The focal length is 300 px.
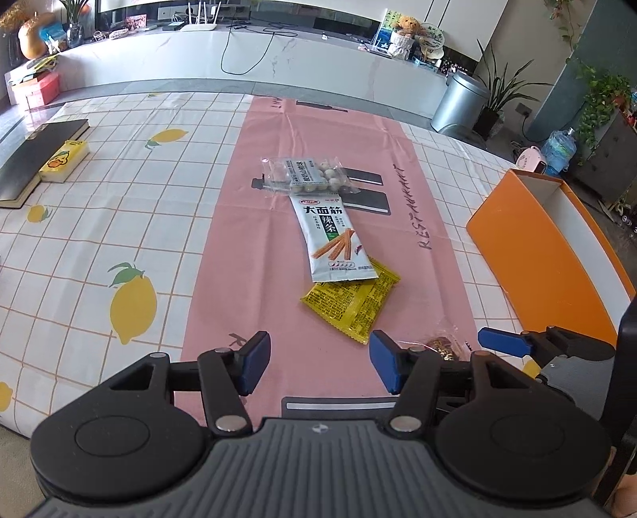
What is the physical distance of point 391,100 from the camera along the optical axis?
5.158 feet

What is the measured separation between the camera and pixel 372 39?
1483 millimetres

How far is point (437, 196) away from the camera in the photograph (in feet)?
1.38

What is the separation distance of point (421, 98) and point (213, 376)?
194.4 cm

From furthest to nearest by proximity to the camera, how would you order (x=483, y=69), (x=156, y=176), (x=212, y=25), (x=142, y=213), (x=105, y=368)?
(x=483, y=69)
(x=212, y=25)
(x=156, y=176)
(x=142, y=213)
(x=105, y=368)

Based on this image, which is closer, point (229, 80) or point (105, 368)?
point (105, 368)

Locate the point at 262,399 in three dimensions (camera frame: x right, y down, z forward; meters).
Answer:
(-0.043, 0.101, 0.207)

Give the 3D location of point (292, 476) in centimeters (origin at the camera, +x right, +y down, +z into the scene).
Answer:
(-0.5, 3.8, 4.4)

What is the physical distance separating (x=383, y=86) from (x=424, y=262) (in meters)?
1.60

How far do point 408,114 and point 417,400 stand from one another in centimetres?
189.8

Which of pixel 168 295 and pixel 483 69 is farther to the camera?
pixel 483 69

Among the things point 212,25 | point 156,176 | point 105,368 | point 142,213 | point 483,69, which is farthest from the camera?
point 483,69

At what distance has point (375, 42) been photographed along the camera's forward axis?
4.713ft

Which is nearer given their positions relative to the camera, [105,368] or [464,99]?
[105,368]

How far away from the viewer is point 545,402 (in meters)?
0.06

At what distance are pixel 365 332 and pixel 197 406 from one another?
6.08 inches

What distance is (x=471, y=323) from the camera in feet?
0.98

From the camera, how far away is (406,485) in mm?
41

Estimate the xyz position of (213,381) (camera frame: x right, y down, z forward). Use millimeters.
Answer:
(-31, 33, 78)

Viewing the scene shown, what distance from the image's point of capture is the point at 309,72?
1.41m

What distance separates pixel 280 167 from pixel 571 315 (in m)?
0.39

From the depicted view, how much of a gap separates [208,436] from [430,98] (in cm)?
198.6

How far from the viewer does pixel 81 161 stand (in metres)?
0.31
